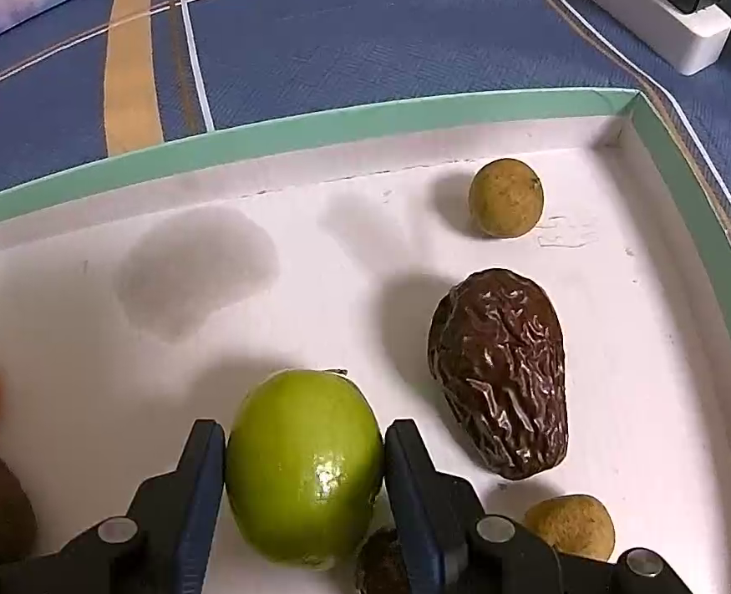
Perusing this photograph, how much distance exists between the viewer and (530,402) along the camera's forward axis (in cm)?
12.3

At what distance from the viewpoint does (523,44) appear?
21.7 centimetres

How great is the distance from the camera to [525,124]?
17.5cm

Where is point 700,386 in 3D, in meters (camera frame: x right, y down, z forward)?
(0.115, 0.029, 0.146)

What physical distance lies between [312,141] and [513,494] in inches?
5.08

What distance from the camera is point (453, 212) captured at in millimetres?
176

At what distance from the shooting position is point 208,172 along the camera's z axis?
0.563 feet

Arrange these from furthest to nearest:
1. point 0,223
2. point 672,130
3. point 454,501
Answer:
point 672,130 → point 0,223 → point 454,501

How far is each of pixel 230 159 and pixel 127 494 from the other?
117 millimetres

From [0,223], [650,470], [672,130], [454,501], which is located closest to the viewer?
[454,501]

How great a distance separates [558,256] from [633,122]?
2.60 inches

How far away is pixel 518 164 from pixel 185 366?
12.5cm

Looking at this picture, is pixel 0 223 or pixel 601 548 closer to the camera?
pixel 601 548

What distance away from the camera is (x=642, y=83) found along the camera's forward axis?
20.3 centimetres

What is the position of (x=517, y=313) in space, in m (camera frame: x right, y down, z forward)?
(0.038, 0.004, 0.125)

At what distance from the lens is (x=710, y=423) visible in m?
0.140

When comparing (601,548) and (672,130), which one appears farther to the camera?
(672,130)

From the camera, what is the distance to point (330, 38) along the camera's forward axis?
218 millimetres

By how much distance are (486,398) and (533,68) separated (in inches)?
6.28

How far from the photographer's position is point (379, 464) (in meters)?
0.114

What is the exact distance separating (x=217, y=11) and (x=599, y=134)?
19.8cm

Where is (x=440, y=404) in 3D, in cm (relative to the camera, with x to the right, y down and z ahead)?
(2.3, 3.2, 14.8)
